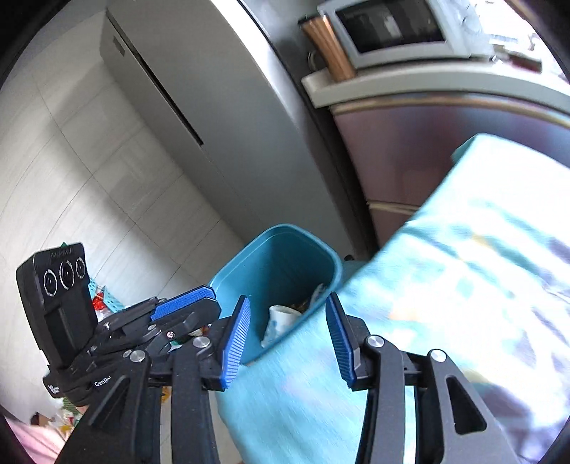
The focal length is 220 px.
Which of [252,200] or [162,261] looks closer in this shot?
[252,200]

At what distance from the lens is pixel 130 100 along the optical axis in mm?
752

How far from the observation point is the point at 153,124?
2.770 feet

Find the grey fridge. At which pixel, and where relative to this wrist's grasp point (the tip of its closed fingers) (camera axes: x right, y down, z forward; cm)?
[200, 106], offset (-28.8, -50.1, 44.7)

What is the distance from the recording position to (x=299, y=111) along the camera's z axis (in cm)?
46.0

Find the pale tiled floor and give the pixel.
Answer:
(89, 171)

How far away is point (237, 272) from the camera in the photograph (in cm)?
37.6

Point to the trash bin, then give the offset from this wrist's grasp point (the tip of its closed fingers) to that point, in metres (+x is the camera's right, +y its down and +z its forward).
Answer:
[285,271], offset (-0.004, 0.008, 0.283)

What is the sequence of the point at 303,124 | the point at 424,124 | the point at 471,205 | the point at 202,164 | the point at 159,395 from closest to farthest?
1. the point at 159,395
2. the point at 471,205
3. the point at 424,124
4. the point at 303,124
5. the point at 202,164

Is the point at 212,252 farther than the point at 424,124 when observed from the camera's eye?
Yes

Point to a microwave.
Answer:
(392,32)

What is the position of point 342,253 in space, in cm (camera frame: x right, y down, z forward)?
(21.2, 2.3, 81.7)

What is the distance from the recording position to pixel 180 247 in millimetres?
1224

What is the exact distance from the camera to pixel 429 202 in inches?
6.98

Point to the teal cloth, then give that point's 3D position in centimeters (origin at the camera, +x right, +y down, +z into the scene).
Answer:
[445, 285], at (11.5, 2.8, 12.6)

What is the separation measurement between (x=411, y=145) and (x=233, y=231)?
1.21 meters

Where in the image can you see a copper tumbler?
(328, 46)

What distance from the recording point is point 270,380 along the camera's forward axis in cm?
14.7

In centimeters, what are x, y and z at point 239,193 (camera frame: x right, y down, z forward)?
(-20.9, -23.5, 93.2)

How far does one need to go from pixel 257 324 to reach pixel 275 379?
275mm

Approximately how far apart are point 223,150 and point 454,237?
767mm

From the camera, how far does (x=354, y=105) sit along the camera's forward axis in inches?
16.34

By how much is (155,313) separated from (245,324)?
0.11 meters
